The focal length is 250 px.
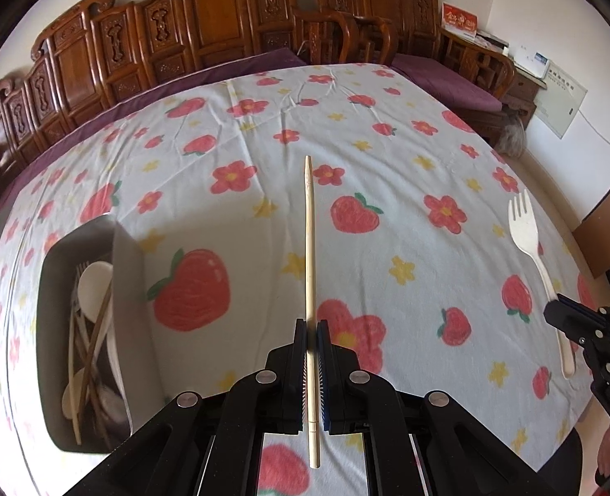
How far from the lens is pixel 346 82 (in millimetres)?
432

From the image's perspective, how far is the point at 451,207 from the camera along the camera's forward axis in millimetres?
254

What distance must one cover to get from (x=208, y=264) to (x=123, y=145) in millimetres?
338

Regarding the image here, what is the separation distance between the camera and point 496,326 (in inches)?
7.11

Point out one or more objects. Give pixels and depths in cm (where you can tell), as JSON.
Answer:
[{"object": "white cloth", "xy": [354, 119], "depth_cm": 34.4}, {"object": "pale wooden chopstick", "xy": [309, 239]}, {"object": "fork", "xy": [532, 248]}, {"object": "grey utensil bin", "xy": [127, 264], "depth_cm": 18.3}]

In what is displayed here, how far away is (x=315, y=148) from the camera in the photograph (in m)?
0.302

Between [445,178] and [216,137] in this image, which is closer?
[445,178]

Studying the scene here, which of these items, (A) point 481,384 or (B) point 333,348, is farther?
(A) point 481,384

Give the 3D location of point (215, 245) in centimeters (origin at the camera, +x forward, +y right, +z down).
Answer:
(22.9, -8.4, -0.3)

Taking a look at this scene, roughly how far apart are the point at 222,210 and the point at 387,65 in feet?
2.290

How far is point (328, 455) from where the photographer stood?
136mm

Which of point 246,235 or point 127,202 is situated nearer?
point 246,235

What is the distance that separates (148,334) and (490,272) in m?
0.331

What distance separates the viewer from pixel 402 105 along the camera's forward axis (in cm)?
38.4

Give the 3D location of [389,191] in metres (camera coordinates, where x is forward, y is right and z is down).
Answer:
(0.263, 0.091, -0.062)

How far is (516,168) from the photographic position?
1.086m

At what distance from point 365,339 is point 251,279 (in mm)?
105

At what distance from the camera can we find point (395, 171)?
28.2 cm
